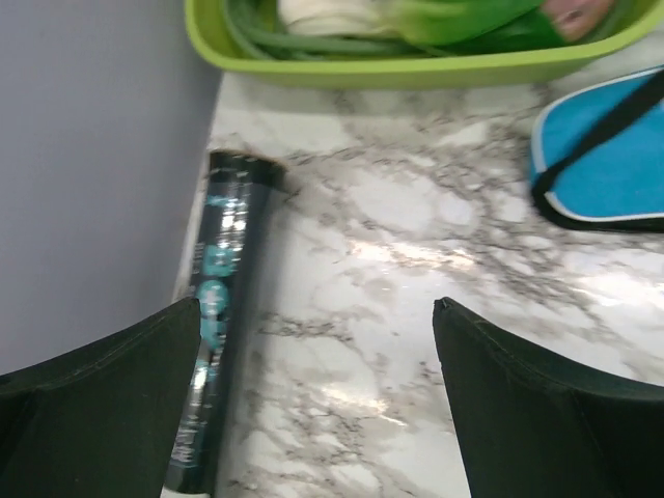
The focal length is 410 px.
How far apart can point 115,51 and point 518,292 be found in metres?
0.377

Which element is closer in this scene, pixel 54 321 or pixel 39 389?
pixel 39 389

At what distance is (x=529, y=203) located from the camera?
0.325 metres

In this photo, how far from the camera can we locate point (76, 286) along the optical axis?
1.097 ft

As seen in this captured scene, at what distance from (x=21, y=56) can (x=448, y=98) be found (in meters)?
0.315

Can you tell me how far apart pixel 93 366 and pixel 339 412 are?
0.298m

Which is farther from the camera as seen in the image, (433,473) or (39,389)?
(433,473)

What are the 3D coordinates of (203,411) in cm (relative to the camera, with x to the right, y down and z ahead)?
(-10.3, 12.4, 31.9)

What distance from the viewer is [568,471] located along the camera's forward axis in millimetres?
66

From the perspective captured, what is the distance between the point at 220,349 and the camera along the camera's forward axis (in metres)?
0.322

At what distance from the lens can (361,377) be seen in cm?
35.1

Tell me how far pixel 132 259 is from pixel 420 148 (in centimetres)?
28.5

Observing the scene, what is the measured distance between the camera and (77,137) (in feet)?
1.014

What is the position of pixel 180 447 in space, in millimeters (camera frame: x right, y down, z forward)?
(-121, 152, 316)

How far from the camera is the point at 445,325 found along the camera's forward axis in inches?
5.35

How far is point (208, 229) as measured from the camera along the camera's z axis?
12.88 inches

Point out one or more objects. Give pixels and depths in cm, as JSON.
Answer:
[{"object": "dark tube", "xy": [223, 311], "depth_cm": 32.1}]

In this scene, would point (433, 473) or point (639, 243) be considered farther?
point (433, 473)
